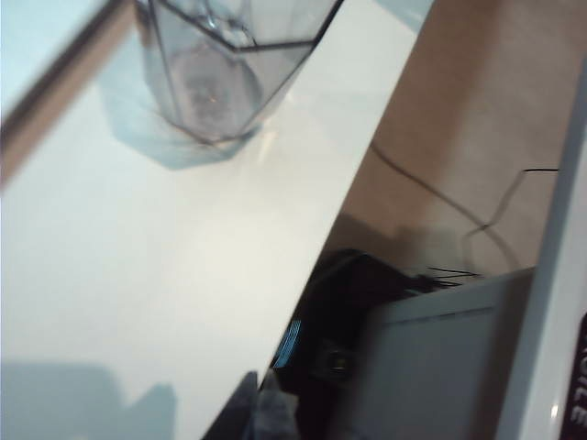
The camera depth at the spot at (486,263) is 114 centimeters.
The picture puts the spot at (187,165) at a depth of 23 centimeters.
From the viewpoint of this photo, the spot at (353,90) is 28 centimeters away.
Measured from the camera, the spot at (316,59) is 28 centimeters away.
